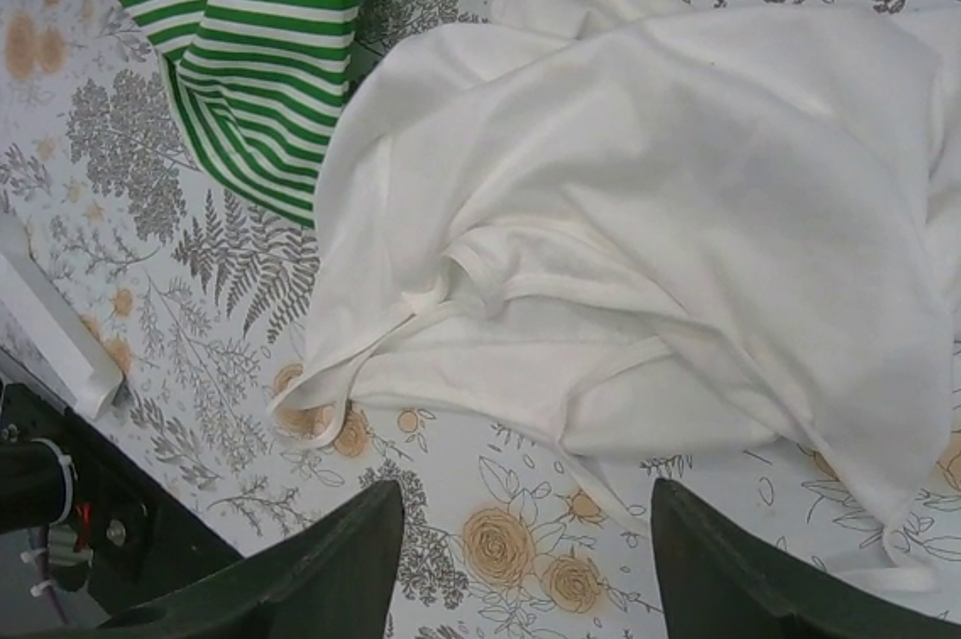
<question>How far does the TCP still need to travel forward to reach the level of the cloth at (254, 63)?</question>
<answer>Approximately 23.5 centimetres.</answer>
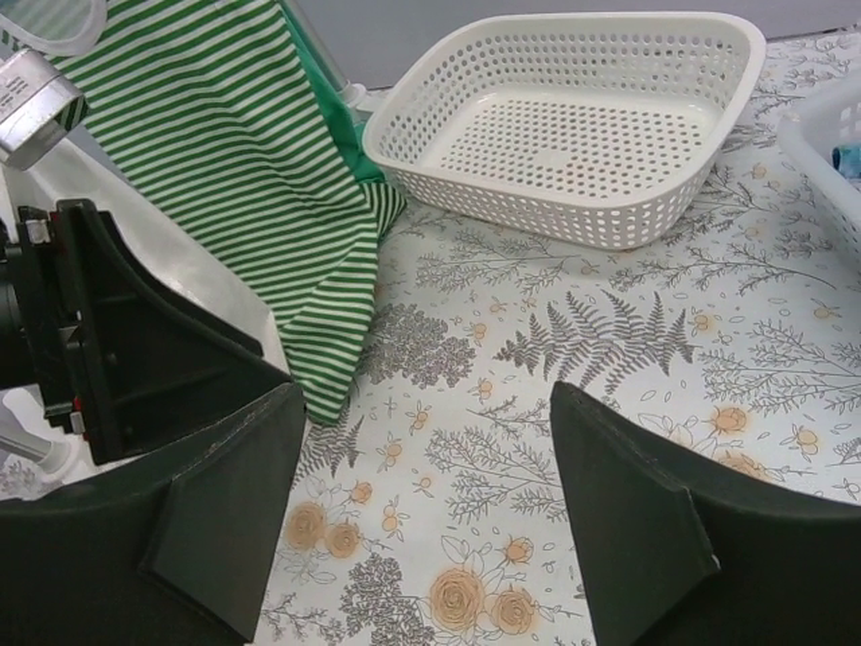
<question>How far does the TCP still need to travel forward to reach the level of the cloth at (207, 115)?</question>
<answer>Approximately 36.0 centimetres.</answer>
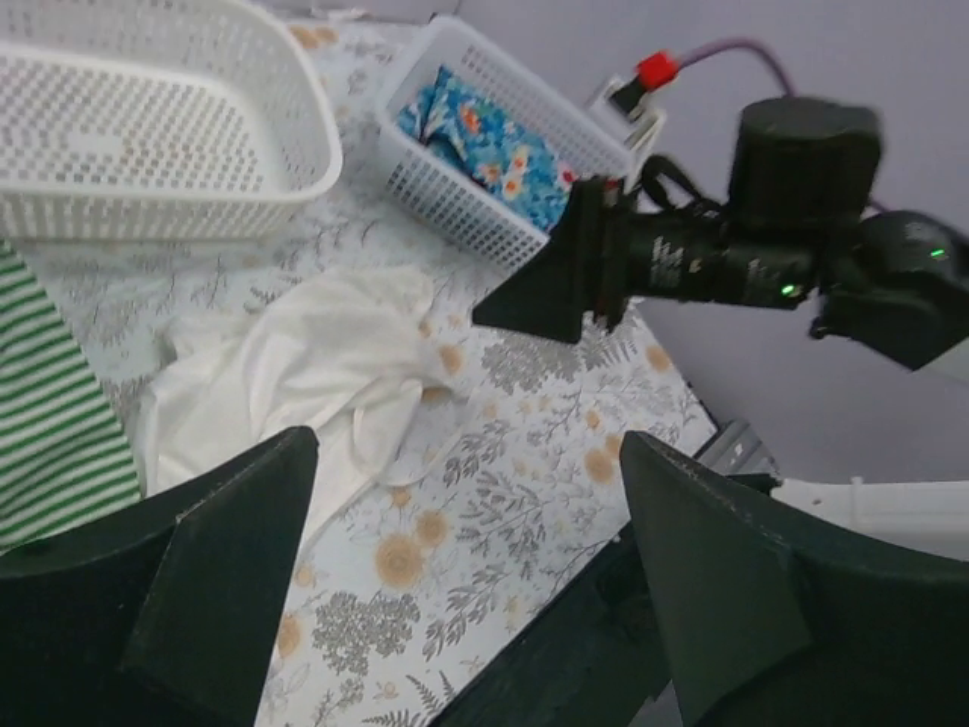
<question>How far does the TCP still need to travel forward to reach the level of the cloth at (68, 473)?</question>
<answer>Approximately 9.5 centimetres.</answer>
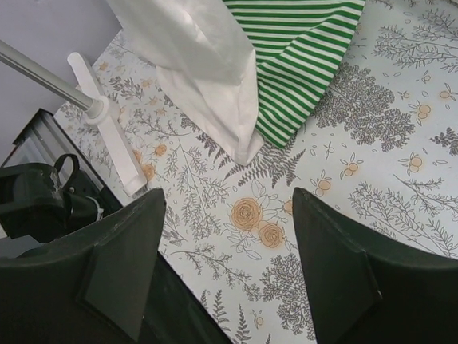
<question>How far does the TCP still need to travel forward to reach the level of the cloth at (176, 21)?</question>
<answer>Approximately 23.8 centimetres.</answer>
